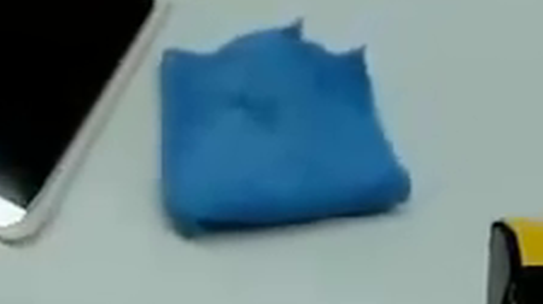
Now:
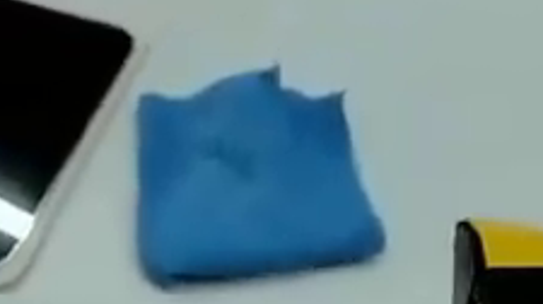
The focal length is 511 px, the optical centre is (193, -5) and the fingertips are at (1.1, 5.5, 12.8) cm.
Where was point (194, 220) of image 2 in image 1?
[219, 169]
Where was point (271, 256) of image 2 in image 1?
[298, 205]
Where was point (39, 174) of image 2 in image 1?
[59, 130]
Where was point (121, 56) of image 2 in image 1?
[143, 15]
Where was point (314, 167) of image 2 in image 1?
[338, 118]
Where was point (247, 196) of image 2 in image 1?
[273, 146]
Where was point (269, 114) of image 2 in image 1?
[292, 67]
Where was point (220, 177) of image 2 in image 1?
[245, 127]
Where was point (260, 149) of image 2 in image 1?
[285, 100]
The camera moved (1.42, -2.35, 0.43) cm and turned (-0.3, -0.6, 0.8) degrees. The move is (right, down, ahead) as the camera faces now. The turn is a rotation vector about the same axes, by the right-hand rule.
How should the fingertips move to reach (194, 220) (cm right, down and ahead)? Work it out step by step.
Match in image 1: (219, 169)
Lens distortion: too large to triangulate
Depth by eye ≈ 19.4 cm
Right of the camera ≈ 0.0 cm
Down from the camera ≈ 9.2 cm
Offset = (right, down, depth) - fingertips = (0.0, 9.2, 19.4) - (1.1, 5.5, 12.8) = (-1.1, 3.7, 6.6) cm
Would the fingertips close on that exact spot? no
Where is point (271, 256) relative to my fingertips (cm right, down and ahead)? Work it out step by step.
Match in image 1: (298, 205)
Lens distortion: too large to triangulate
Depth by eye ≈ 18.3 cm
Right of the camera ≈ 3.1 cm
Down from the camera ≈ 10.4 cm
Offset = (right, down, depth) - fingertips = (3.1, 10.4, 18.3) - (1.1, 5.5, 12.8) = (2.0, 4.9, 5.5) cm
Would the fingertips close on that exact spot? no
